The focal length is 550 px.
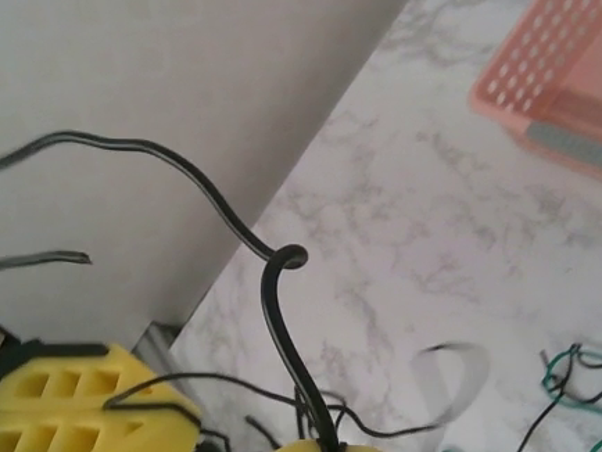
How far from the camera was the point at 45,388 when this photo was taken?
17.3 centimetres

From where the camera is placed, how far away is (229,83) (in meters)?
0.65

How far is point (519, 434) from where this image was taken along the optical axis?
1.223 feet

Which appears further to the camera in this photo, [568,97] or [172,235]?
[172,235]

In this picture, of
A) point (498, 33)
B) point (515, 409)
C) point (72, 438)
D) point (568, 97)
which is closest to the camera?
point (72, 438)

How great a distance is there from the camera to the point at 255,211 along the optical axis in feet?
2.42

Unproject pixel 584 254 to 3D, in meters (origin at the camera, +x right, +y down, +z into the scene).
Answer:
(0.211, 0.021, 0.396)

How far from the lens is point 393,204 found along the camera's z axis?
0.54m

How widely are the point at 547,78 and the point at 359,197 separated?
21.0 centimetres

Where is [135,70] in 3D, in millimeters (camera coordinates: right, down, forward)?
(-172, -162, 590)

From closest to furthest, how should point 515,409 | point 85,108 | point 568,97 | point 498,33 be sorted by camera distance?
point 515,409 < point 568,97 < point 498,33 < point 85,108

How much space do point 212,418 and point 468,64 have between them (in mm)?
456

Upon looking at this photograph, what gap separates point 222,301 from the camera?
65.7cm

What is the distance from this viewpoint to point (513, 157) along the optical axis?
0.47 metres

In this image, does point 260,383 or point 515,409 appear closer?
point 515,409

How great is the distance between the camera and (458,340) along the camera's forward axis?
43.5 cm

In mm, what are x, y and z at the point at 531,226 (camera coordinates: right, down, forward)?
(187, 1, 434)

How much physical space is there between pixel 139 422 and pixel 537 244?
35.5cm

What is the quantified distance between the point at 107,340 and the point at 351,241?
362mm

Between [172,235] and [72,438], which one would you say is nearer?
[72,438]

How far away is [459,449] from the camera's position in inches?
15.60

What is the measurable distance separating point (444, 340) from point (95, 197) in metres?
0.41

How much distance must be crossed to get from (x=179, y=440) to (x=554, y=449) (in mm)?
296
